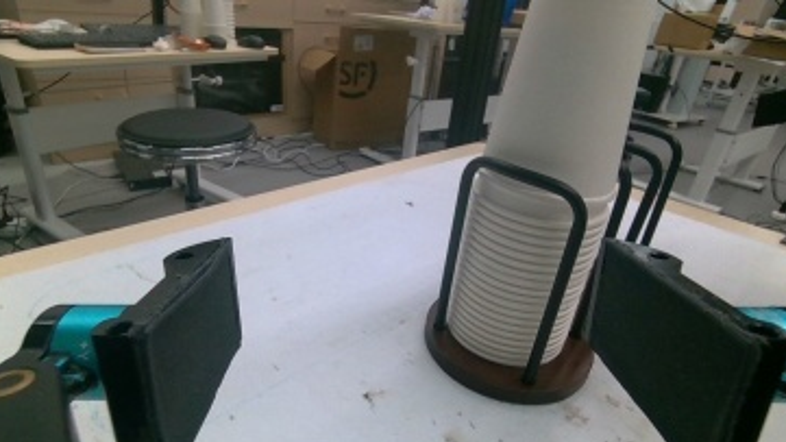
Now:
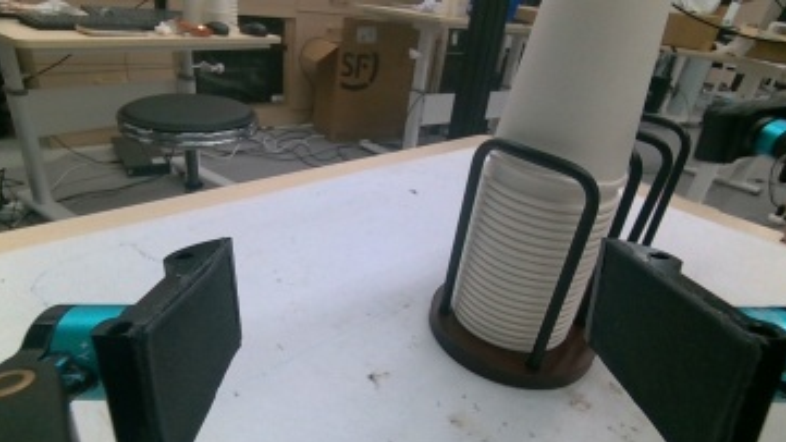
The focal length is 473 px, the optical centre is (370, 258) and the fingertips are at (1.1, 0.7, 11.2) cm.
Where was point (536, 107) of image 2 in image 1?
[522, 125]
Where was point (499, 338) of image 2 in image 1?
[494, 353]
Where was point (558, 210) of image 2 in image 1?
[547, 227]
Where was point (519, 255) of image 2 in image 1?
[511, 272]
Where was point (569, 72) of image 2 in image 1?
[553, 91]
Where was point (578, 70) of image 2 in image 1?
[561, 89]
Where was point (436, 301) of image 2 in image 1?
[431, 316]
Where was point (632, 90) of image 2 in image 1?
[617, 106]
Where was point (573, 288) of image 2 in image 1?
[565, 302]
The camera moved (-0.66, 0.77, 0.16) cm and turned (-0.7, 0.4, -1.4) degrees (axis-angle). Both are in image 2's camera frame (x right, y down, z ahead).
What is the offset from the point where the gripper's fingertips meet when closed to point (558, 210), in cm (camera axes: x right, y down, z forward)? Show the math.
Match in image 1: (547, 227)
Lens distortion: small
With the camera's turn undone = (547, 227) rotated by (0.7, -0.4, 1.4) degrees = (544, 226)
Disparity in y = 226 - 210 = 16 px
Pixels from centre = 226 - 258 = -32 px
Depth = (focal length * move down - pixels from centre * move ahead) / disparity = (473 * 0.77 - (-32) * 0.16) / 16 = (364.21 - (-5.12)) / 16 = 369.33 / 16 = 23.1 cm
Right of the camera = (x - centre x) * depth / focal length = (558 - 370) * 23.1 / 473 = 9.2 cm
Down from the camera = (y - centre y) * depth / focal length = (210 - 258) * 23.1 / 473 = -2.3 cm
From the fingertips = (right, down, depth) - fingertips = (9.2, -2.3, 23.1) - (1.1, 0.7, 11.2) = (8.1, -3.0, 11.9) cm
Between the fingers? no
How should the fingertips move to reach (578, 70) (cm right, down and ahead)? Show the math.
Match in image 1: (561, 89)
Lens distortion: small
With the camera's turn undone = (561, 89) rotated by (0.7, -0.4, 1.4) degrees = (562, 88)
Disparity in y = 88 - 70 = 18 px
Pixels from centre = 88 - 258 = -170 px
Depth = (focal length * move down - pixels from centre * move ahead) / disparity = (473 * 0.77 - (-170) * 0.16) / 18 = (364.21 - (-27.2)) / 18 = 391.41 / 18 = 21.7 cm
Right of the camera = (x - centre x) * depth / focal length = (578 - 370) * 21.7 / 473 = 9.5 cm
Down from the camera = (y - centre y) * depth / focal length = (70 - 258) * 21.7 / 473 = -8.6 cm
From the fingertips = (right, down, depth) - fingertips = (9.5, -8.6, 21.7) - (1.1, 0.7, 11.2) = (8.4, -9.3, 10.5) cm
Between the fingers? no
